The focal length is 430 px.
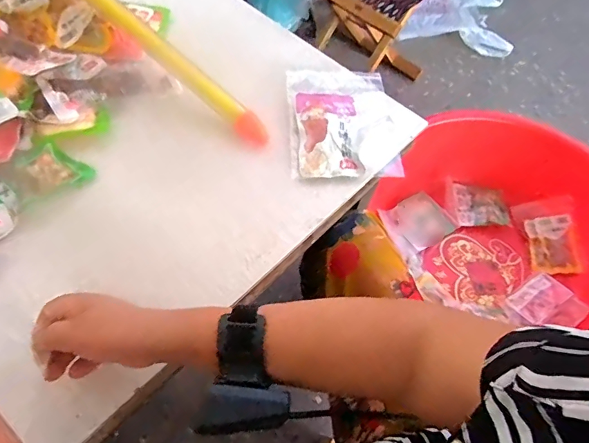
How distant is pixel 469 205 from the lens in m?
1.068

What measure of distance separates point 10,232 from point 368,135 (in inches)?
16.72

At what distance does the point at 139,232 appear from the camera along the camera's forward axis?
47.7cm

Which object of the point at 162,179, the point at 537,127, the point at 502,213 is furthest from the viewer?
the point at 502,213

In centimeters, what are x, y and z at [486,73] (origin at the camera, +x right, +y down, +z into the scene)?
(60.6, -46.9, 134.3)

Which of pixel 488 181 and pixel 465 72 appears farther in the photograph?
pixel 465 72

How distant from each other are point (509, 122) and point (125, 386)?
95.5 cm

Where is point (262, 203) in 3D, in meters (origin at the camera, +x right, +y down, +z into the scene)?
(-0.038, -0.022, 0.502)

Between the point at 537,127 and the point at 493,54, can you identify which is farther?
the point at 493,54

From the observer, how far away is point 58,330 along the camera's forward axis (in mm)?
326

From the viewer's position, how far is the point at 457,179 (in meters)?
1.087

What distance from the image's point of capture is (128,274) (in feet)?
1.487

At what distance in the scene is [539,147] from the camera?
979mm

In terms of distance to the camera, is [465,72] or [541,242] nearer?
[541,242]

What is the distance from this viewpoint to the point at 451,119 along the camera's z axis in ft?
3.381

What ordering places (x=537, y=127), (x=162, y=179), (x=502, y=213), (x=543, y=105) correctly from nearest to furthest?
1. (x=162, y=179)
2. (x=537, y=127)
3. (x=502, y=213)
4. (x=543, y=105)

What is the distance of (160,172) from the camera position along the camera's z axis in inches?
20.09

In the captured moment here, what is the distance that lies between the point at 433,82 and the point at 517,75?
285mm

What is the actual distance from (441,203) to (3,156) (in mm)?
936

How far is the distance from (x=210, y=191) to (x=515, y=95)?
3.892 ft

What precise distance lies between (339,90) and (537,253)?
720 millimetres

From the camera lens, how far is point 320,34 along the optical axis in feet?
4.287

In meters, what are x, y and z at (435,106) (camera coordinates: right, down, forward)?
(0.436, -0.353, 1.312)
